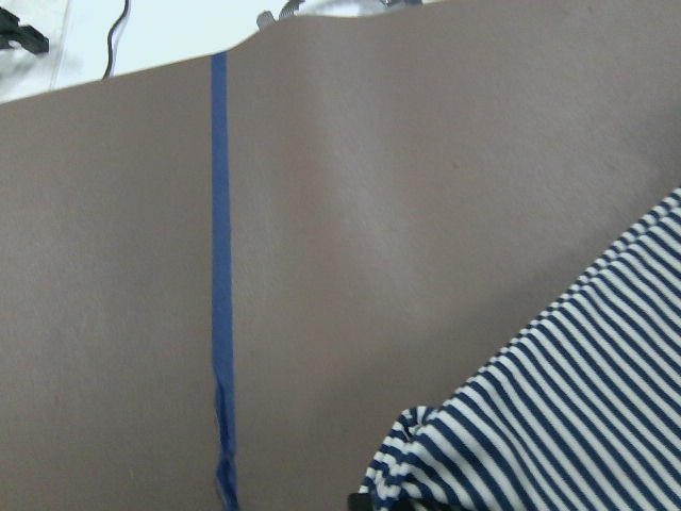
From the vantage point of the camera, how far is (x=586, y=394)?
17.9 cm

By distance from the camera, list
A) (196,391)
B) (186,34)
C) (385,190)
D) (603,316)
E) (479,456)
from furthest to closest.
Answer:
(186,34)
(385,190)
(196,391)
(603,316)
(479,456)

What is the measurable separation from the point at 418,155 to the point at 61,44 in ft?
1.49

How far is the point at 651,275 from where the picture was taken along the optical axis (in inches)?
7.61

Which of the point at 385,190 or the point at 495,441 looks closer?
the point at 495,441

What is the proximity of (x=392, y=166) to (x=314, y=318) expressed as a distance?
3.47 inches

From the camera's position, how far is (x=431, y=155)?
251 millimetres

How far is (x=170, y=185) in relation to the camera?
27.3 cm

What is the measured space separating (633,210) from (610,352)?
7.4cm

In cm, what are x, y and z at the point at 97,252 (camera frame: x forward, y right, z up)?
(26.3, -12.9, 0.3)

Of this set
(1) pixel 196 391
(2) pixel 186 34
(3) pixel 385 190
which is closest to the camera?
(1) pixel 196 391

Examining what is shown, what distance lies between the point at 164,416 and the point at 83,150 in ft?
0.57

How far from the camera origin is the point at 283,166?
0.867 feet

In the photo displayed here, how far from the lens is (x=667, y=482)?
16.5 centimetres

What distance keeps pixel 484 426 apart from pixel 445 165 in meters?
0.13

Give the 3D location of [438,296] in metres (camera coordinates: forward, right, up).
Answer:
(0.219, 0.043, -0.017)

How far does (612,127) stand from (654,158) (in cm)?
2.5

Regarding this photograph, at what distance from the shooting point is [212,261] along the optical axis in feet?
0.81

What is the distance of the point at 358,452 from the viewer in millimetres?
197

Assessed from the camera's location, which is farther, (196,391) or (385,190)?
(385,190)

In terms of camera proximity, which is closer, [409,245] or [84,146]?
[409,245]

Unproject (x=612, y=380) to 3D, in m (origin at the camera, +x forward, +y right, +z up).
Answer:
(0.180, 0.099, -0.044)

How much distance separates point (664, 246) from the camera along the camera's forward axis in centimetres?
19.8
